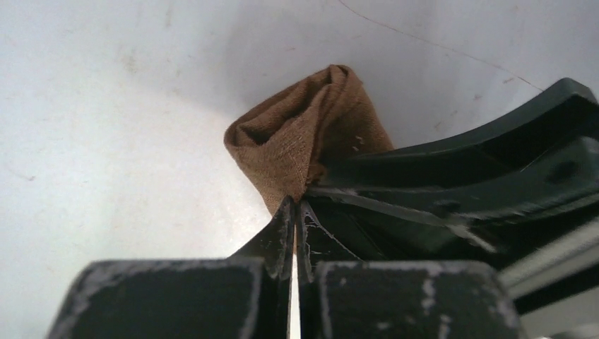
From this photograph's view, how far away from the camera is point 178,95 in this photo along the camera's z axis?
16.0 cm

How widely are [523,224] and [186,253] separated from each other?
0.191 meters

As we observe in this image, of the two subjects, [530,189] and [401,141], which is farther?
[401,141]

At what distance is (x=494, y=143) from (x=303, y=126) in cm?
7.8

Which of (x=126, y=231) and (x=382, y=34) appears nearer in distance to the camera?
(x=382, y=34)

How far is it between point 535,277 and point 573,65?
0.501ft

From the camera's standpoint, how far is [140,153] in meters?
0.172

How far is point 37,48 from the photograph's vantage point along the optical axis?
0.144 meters

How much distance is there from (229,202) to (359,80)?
0.107m

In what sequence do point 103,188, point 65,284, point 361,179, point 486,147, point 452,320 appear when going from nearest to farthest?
1. point 452,320
2. point 486,147
3. point 361,179
4. point 103,188
5. point 65,284

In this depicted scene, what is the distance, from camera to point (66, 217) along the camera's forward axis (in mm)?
185

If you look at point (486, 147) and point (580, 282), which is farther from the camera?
point (486, 147)

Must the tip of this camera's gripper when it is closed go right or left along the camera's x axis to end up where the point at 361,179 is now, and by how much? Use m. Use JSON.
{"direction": "right", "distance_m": 0.030}

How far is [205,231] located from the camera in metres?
0.199

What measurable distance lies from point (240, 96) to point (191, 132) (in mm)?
35

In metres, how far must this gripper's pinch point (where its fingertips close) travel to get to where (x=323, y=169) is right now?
0.023

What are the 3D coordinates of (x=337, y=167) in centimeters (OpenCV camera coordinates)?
(1.8, -0.2, 15.3)

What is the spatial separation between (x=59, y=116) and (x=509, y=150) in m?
0.212

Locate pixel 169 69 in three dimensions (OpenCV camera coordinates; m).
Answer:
(-0.067, -0.052, 0.154)

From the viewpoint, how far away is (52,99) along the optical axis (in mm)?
155

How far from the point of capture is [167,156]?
17.4 centimetres

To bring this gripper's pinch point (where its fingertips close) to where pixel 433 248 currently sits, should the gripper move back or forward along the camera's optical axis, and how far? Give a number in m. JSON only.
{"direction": "back", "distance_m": 0.028}

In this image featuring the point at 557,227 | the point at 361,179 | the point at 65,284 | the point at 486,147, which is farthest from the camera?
the point at 65,284

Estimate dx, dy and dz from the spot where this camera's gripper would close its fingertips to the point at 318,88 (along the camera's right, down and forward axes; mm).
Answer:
(10, -60, 7)

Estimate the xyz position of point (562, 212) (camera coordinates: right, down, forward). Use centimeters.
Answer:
(6.8, 1.1, 7.9)

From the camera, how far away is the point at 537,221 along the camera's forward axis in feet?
0.271

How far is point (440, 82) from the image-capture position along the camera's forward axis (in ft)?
0.560
